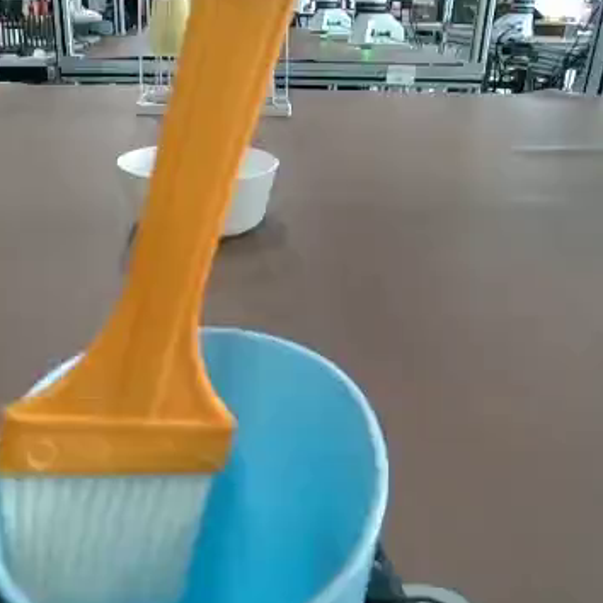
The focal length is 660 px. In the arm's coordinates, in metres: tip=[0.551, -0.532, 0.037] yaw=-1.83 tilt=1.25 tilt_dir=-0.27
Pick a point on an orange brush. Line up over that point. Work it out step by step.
Orange brush: at (188, 212)
Where the gripper would land: (206, 538)
Offset right in the picture ≈ 0.000 m
Offset up in the picture ≈ -0.021 m, ignoring height (the point only appears above the landing spot because of the viewpoint)
Picture right, in the arm's axes = (cos(yaw), sin(yaw)) = (cos(-1.83), sin(-1.83)) = (-0.256, -0.967)
Picture up, in the arm's axes = (-sin(yaw), cos(yaw)) = (0.967, -0.256)
Move = offset right · picture right + offset up · picture up = 0.000 · (-0.256, -0.967) + (-0.021) · (0.967, -0.256) = (-0.020, 0.005) m
New position = tip + move = (0.551, -0.532) + (-0.020, 0.005) = (0.531, -0.527) m
Distance to move = √((-0.020)² + 0.005²) = 0.021 m
Lined up to begin with (within 0.02 m)? 0.021 ≥ 0.02, so no
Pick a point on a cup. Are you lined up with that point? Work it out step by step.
Cup: at (281, 494)
Where the gripper would land: (206, 538)
Offset right in the picture ≈ 0.018 m
Offset up in the picture ≈ -0.006 m, ignoring height (the point only appears above the landing spot because of the viewpoint)
Picture right, in the arm's axes = (cos(yaw), sin(yaw)) = (cos(-1.83), sin(-1.83)) = (-0.256, -0.967)
Picture up, in the arm's axes = (-sin(yaw), cos(yaw)) = (0.967, -0.256)
Move = offset right · picture right + offset up · picture up = 0.018 · (-0.256, -0.967) + (-0.006) · (0.967, -0.256) = (-0.010, -0.016) m
New position = tip + move = (0.551, -0.532) + (-0.010, -0.016) = (0.541, -0.548) m
Distance to move = √((-0.010)² + (-0.016)²) = 0.019 m
Lined up (within 0.02 m)? 0.019 < 0.02, so yes
